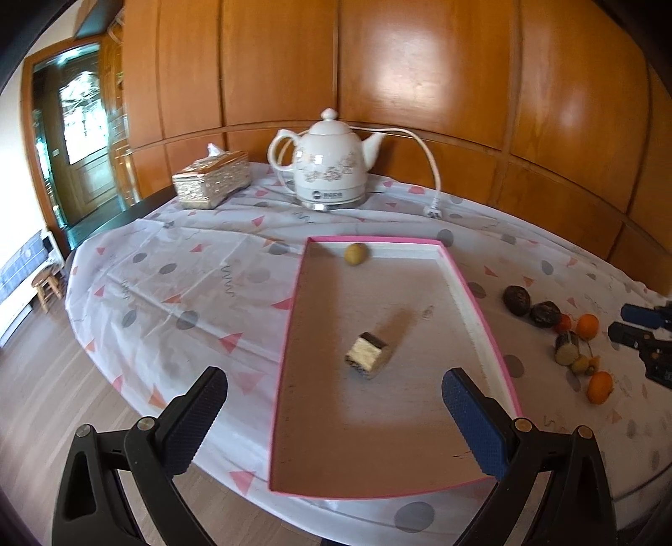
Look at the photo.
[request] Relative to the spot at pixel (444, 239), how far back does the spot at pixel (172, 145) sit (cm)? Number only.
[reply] 35.3
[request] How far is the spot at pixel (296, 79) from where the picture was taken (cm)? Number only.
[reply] 47.1
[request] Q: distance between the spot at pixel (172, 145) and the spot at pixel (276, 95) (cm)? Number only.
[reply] 53.4
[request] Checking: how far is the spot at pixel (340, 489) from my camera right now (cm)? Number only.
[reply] 14.4
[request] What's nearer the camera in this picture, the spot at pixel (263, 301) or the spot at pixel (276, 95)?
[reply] spot at pixel (263, 301)
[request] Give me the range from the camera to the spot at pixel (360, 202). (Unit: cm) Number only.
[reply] 50.8
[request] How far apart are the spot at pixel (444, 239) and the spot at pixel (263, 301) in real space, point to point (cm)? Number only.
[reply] 29.6
